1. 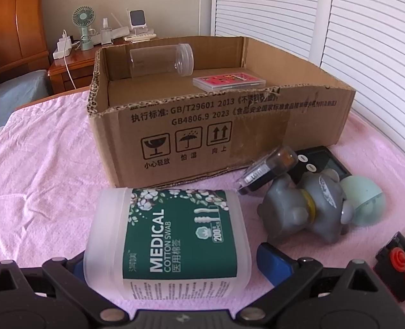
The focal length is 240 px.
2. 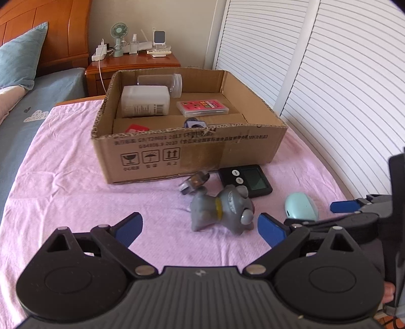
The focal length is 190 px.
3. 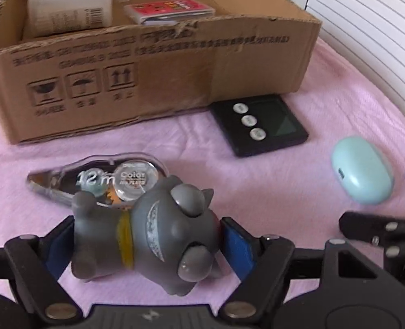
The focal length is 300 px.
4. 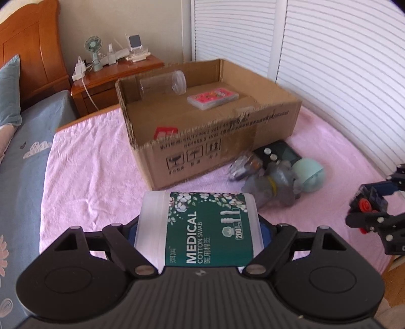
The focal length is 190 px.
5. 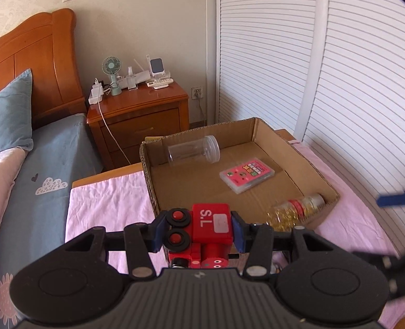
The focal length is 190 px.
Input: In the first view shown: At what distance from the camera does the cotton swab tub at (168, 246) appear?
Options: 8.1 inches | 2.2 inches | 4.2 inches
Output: 4.2 inches
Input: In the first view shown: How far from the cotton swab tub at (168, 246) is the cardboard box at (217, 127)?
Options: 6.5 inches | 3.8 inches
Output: 3.8 inches
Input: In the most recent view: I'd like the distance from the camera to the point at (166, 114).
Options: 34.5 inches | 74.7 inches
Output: 34.5 inches
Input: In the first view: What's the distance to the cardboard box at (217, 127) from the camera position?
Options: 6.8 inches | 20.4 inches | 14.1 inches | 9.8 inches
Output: 6.8 inches
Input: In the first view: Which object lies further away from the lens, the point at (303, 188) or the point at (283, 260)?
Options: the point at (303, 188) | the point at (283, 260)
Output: the point at (303, 188)
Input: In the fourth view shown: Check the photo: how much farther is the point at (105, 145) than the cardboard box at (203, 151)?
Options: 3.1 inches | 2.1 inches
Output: 3.1 inches
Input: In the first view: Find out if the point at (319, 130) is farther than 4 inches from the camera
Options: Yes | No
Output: Yes
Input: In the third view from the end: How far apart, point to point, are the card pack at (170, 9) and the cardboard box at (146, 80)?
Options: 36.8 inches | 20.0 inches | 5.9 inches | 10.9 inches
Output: 5.9 inches
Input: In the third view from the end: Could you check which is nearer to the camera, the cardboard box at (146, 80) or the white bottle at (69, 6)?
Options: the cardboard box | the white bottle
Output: the cardboard box
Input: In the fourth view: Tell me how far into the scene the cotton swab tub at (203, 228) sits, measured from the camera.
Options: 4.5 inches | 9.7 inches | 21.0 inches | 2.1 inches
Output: 4.5 inches
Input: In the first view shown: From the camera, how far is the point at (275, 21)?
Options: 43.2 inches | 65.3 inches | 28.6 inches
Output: 28.6 inches
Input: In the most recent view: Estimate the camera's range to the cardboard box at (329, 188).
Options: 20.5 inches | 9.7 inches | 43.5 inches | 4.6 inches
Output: 9.7 inches
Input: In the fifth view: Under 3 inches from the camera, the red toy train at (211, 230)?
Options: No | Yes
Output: No
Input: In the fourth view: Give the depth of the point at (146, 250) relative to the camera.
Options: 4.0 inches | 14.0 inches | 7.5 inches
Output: 4.0 inches
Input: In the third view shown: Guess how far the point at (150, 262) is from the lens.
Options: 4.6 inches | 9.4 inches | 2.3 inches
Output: 4.6 inches
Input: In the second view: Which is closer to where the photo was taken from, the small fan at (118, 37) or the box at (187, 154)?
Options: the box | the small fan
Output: the box
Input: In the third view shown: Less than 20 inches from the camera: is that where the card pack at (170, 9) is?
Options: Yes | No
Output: Yes
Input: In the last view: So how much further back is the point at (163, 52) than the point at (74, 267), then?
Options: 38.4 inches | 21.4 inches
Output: 38.4 inches
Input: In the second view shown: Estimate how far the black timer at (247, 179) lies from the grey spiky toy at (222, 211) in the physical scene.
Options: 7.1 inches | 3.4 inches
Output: 3.4 inches
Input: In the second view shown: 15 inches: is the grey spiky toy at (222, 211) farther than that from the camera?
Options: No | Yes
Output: No
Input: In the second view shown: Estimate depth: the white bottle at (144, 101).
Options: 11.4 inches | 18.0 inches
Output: 11.4 inches
